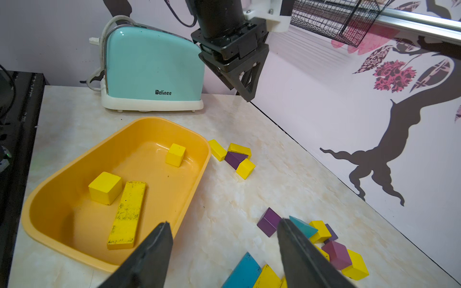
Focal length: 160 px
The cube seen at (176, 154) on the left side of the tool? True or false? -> true
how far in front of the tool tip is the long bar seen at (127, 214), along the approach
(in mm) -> Roughly 98 millimeters.
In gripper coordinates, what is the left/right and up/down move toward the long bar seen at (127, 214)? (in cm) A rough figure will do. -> Aligning the claw with the long bar seen at (127, 214) in the gripper's frame takes 14 centimeters to the left and 11 centimeters down.
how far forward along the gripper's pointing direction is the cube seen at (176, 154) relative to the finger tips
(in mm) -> 217 millimeters more.
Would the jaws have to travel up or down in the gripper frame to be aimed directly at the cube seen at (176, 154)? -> For pointing at the cube seen at (176, 154), the required vertical shift in the gripper's frame is down.
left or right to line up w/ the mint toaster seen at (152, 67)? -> For the mint toaster seen at (152, 67), it's left.
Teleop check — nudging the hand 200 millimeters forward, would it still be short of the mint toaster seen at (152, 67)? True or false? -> true
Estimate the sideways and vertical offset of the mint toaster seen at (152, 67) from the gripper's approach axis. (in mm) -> It's 181 millimeters to the left and 56 millimeters up.
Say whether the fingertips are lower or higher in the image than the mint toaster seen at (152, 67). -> The fingertips are lower in the image.
